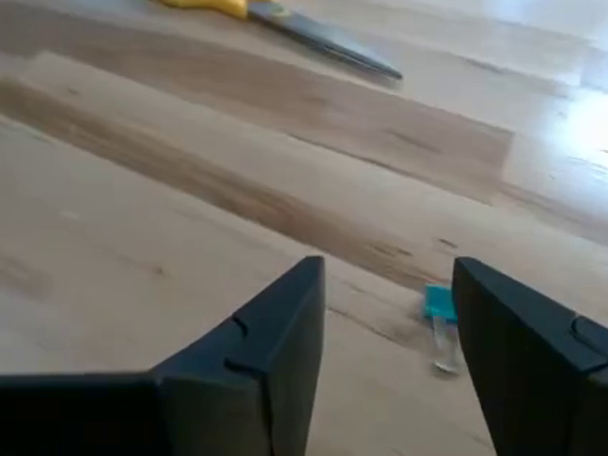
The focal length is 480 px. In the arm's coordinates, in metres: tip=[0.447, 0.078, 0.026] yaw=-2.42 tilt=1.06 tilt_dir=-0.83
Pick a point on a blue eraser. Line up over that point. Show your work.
Blue eraser: pixel (439, 308)
Going straight down, the gripper lands at: (393, 341)
Gap right in the picture ≈ 0.014 m
Gap up in the picture ≈ 0.010 m
Picture right, in the arm's axes = (cos(yaw), sin(yaw)) = (cos(-2.42), sin(-2.42)) = (-0.751, -0.661)
Picture up, in the arm's axes = (-sin(yaw), cos(yaw)) = (0.661, -0.751)
Move = gap right × picture right + gap up × picture up = 0.014 × (-0.751, -0.661) + 0.010 × (0.661, -0.751) = (-0.004, -0.017) m
Target = tip + move = (0.447, 0.078) + (-0.004, -0.017) = (0.443, 0.061) m
Distance to move = √((-0.004)² + (-0.017)²) = 0.017 m
Lined up before moving (within 0.02 m)? 0.017 < 0.02, so yes
